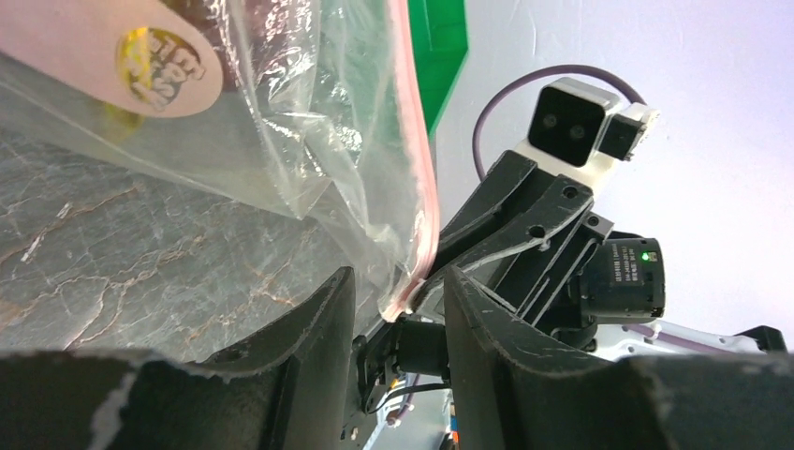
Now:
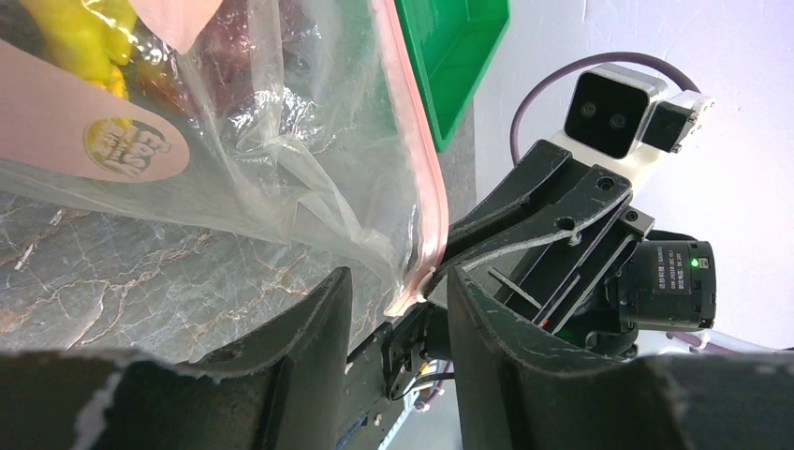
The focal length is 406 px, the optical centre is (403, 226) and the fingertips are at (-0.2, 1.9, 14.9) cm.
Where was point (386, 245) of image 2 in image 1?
[395, 243]
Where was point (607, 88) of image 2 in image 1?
[566, 102]
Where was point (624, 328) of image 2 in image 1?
[585, 323]
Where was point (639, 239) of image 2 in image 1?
[599, 242]
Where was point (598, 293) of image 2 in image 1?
[562, 291]
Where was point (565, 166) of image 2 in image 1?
[531, 176]
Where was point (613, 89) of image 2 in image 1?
[572, 102]
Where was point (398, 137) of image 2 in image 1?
[403, 143]
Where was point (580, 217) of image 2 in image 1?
[549, 224]
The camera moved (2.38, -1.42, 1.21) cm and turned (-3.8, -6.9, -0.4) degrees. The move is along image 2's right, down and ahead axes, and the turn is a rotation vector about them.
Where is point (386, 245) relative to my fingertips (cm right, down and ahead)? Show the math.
Match in image 1: (395, 243)
Lens distortion: small
With the camera's turn undone = (395, 243) rotated by (3.8, 6.9, 0.4) degrees = (444, 216)
Parallax in x = 444 - 386 = 58 px
Pixels from centre = 444 - 403 = 41 px
Depth = (focal length * move right - pixels from centre * move ahead) / parallax = (406 * 2.38 - 41 * 1.21) / 58 = (966.28 - 49.61) / 58 = 916.67 / 58 = 15.8 cm
Right of the camera = (x - centre x) * depth / focal length = (386 - 403) * 15.8 / 406 = -0.7 cm
Down from the camera = (y - centre y) * depth / focal length = (245 - 226) * 15.8 / 406 = 0.7 cm
From the fingertips = (right, down, depth) - fingertips = (-0.7, 0.7, 15.8) - (-0.2, 1.9, 14.9) = (-0.5, -1.2, 0.9) cm
Between the fingers? maybe
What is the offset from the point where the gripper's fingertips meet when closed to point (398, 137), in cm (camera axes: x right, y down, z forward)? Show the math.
Match in image 1: (403, 143)
Lens distortion: small
With the camera's turn undone = (403, 143) rotated by (3.8, 6.9, 0.4) degrees = (453, 114)
Parallax in x = 453 - 398 = 55 px
Pixels from centre = 453 - 403 = 50 px
Depth = (focal length * move right - pixels from centre * move ahead) / parallax = (406 * 2.38 - 50 * 1.21) / 55 = (966.28 - 60.5) / 55 = 905.78 / 55 = 16.5 cm
Right of the camera = (x - centre x) * depth / focal length = (398 - 403) * 16.5 / 406 = -0.2 cm
Down from the camera = (y - centre y) * depth / focal length = (137 - 226) * 16.5 / 406 = -3.6 cm
From the fingertips = (right, down, depth) - fingertips = (-0.2, -3.6, 16.5) - (-0.2, 1.9, 14.9) = (0.0, -5.5, 1.6) cm
Between the fingers? no
